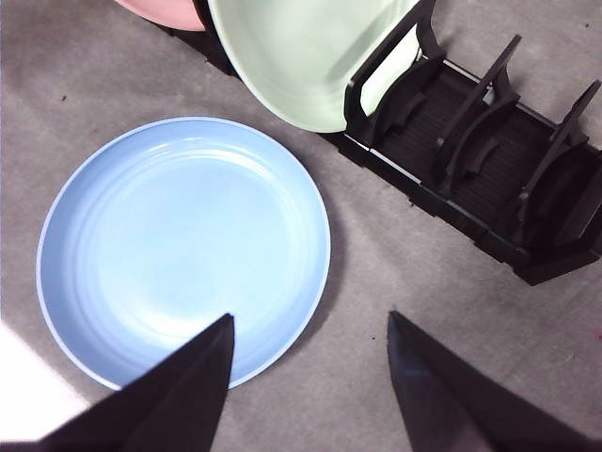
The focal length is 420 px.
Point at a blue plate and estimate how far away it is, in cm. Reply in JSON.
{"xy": [193, 220], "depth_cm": 31.8}
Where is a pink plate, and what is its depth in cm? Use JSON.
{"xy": [179, 14], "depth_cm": 31.6}
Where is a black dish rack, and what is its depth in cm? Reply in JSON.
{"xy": [511, 176], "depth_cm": 32.9}
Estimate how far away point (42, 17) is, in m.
0.382
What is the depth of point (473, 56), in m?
0.368
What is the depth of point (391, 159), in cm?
31.7
